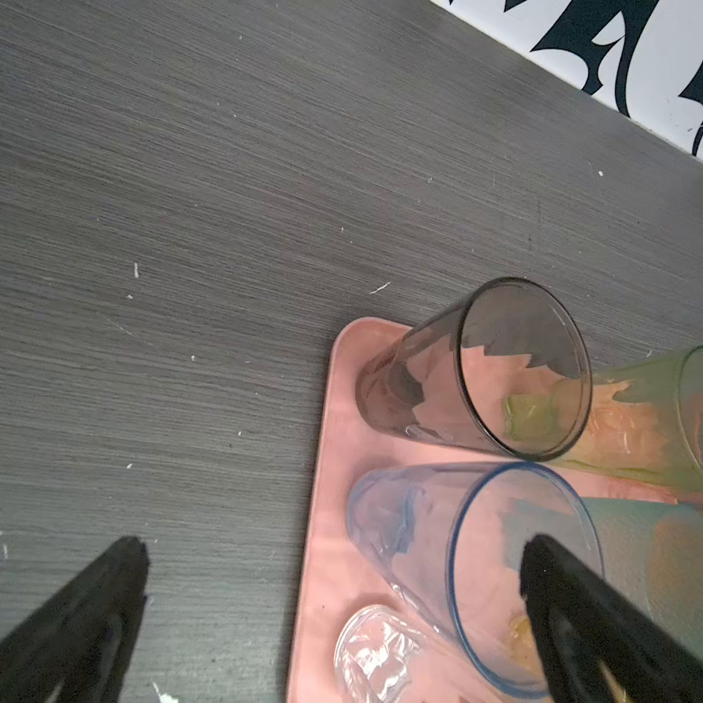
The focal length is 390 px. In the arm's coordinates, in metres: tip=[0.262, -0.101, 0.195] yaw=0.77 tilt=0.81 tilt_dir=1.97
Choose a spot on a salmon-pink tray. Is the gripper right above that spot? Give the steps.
Salmon-pink tray: pixel (342, 584)
Spot straight below the gripper: (227, 494)
Offset right in the picture ≈ 0.081 m
Offset up in the picture ≈ -0.057 m
Picture right, in the arm's axes = (cos(yaw), sin(yaw)) = (cos(0.77), sin(0.77)) = (0.718, 0.696)
Picture up, in the arm's axes = (-sin(yaw), cos(yaw)) = (-0.696, 0.718)
Move = offset right × picture right + offset up × picture up = 0.081 × (0.718, 0.696) + (-0.057) × (-0.696, 0.718) = (0.098, 0.015) m
Target = tip + move = (0.262, -0.101) + (0.098, 0.015) = (0.360, -0.086) m
Distance to move = √(0.098² + 0.015²) = 0.099 m
Lined up (within 0.02 m)? 0.099 ≥ 0.02, so no
